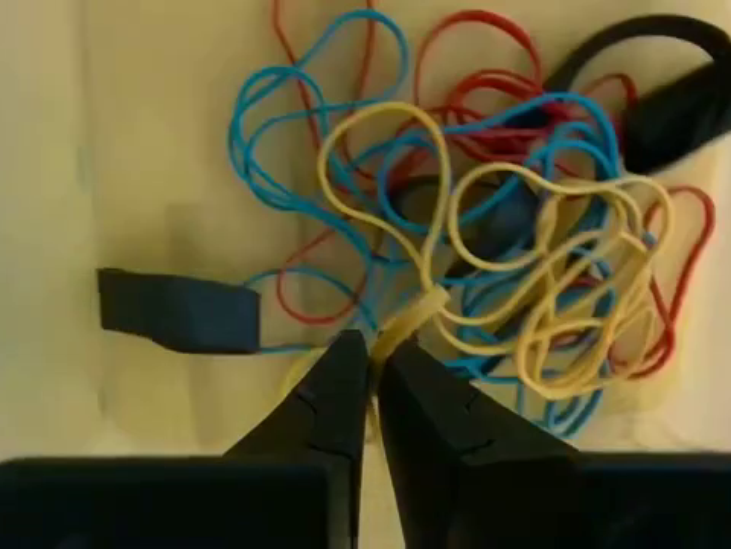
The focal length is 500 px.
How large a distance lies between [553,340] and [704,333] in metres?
0.082

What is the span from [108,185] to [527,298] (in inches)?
5.61

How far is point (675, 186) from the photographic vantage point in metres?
0.199

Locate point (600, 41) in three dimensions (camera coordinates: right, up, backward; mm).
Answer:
(79, 78, -171)

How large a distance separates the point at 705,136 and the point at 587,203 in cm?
4.7

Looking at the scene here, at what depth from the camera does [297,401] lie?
0.236 ft

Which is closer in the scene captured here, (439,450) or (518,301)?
(439,450)

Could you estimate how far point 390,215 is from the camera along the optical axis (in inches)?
6.20

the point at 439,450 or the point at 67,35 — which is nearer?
the point at 439,450

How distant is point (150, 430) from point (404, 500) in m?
0.124

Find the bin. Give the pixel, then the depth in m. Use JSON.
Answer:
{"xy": [0, 182], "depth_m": 0.144}

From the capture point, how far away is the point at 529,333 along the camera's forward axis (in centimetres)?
16.9

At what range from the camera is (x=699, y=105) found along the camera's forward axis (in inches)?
6.79

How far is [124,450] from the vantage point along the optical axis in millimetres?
175

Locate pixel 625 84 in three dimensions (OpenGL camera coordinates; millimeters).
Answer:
(92, 68, -182)

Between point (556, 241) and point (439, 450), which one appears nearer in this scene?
point (439, 450)

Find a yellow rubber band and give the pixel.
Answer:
(517, 290)

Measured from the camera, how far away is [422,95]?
168 millimetres

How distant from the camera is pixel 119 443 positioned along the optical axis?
174 millimetres
